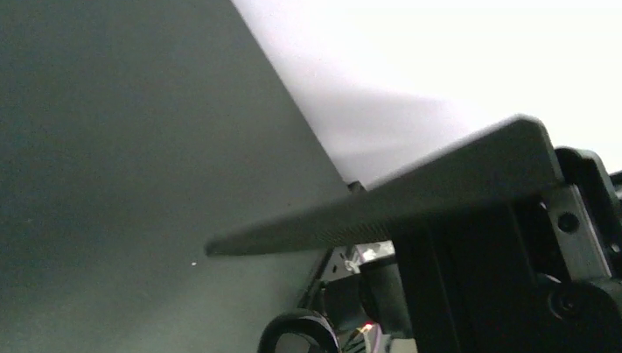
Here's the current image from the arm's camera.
depth margin the point at 439,101 over the point at 284,292:
20.4 centimeters
camera distance difference the point at 603,110 vs the point at 3,350:
36.5 centimeters
the point at 233,288 or the point at 303,303 in front:
the point at 233,288
the point at 317,104 range from camera:
70.2 centimeters
